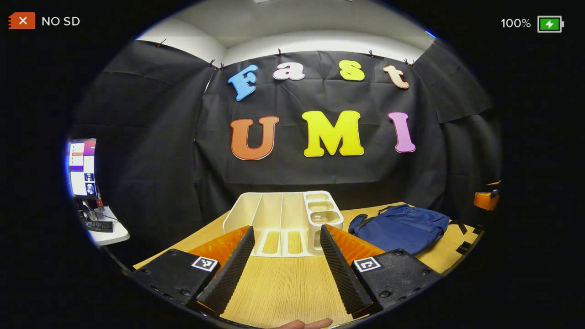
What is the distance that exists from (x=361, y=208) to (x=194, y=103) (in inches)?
53.69

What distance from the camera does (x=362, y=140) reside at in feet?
2.56

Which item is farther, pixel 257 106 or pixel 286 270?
pixel 257 106

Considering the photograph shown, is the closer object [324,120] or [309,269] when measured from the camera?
[309,269]

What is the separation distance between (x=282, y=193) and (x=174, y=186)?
67.3 centimetres

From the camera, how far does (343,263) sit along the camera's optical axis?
72 millimetres

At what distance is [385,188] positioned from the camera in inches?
29.09

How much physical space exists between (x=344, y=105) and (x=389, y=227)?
0.80 metres

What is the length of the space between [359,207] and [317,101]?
0.79m

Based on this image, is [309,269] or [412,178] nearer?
[309,269]

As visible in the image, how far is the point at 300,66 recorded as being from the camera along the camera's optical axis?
0.88 m

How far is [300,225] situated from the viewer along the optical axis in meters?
0.55

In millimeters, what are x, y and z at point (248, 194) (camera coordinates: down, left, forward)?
(126, 167, 546)

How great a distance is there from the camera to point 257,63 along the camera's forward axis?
0.92 metres

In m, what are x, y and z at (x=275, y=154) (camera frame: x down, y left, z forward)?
(-0.079, 0.089, 0.828)

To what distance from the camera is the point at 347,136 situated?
78.9 centimetres

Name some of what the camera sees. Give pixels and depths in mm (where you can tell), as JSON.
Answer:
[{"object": "small white side table", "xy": [114, 235]}, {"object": "monitor", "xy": [82, 167]}, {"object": "schoolbag", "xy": [402, 226], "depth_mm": 369}, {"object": "desk", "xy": [283, 288]}]

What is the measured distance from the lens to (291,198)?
0.55 m
